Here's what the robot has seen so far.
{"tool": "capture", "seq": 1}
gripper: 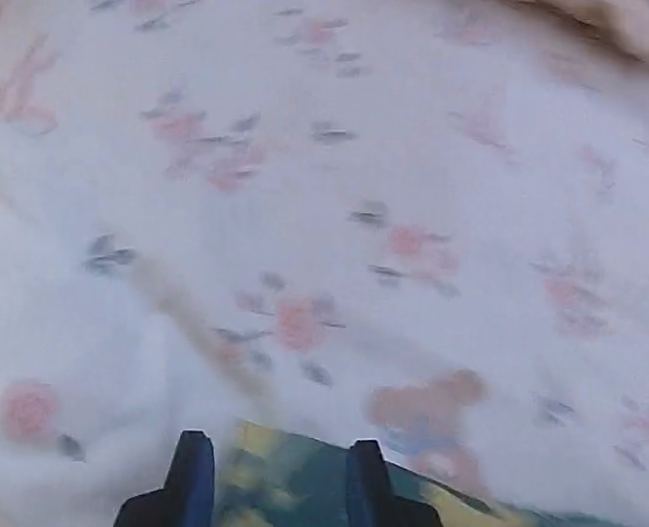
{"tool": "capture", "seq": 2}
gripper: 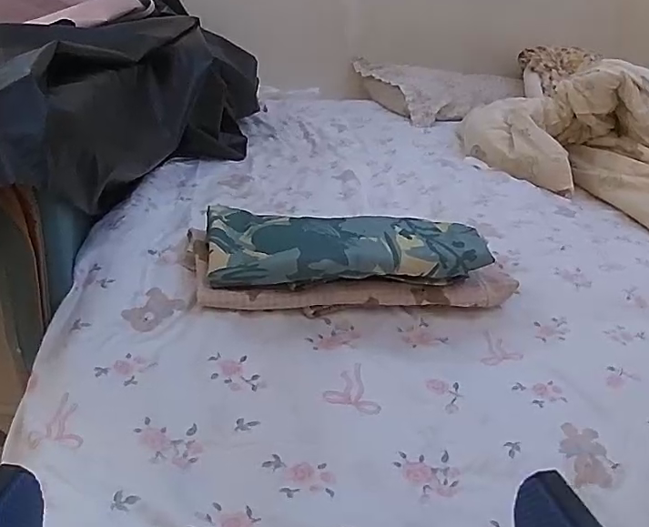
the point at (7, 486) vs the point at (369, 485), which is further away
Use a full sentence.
Of the point at (7, 486) and the point at (369, 485), the more remote from the camera is the point at (369, 485).
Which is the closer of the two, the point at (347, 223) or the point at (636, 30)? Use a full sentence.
Between the point at (347, 223) and the point at (636, 30), the one that comes first in depth is the point at (347, 223).
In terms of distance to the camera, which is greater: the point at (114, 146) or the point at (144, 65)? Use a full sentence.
In terms of distance to the camera, between the point at (114, 146) and the point at (144, 65) the larger belongs to the point at (144, 65).
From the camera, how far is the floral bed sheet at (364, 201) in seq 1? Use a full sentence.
The floral bed sheet at (364, 201) in seq 1 sits 26 cm from the camera.
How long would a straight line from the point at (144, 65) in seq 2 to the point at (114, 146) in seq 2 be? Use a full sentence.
The point at (144, 65) in seq 2 and the point at (114, 146) in seq 2 sit about 28 cm from each other.
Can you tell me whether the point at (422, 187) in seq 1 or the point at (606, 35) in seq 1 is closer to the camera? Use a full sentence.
Comparing the point at (422, 187) in seq 1 and the point at (606, 35) in seq 1, the smaller distance from the camera belongs to the point at (422, 187) in seq 1.
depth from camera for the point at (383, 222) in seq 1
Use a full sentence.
Looking through the camera, the point at (383, 222) in seq 1 is about 26 cm away.
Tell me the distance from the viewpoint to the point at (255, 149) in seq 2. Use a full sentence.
The distance from the camera to the point at (255, 149) in seq 2 comes out to 112 cm.
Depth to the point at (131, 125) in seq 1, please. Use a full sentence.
The estimated depth of the point at (131, 125) in seq 1 from the camera is 24 cm.
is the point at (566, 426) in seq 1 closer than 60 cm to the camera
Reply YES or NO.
YES
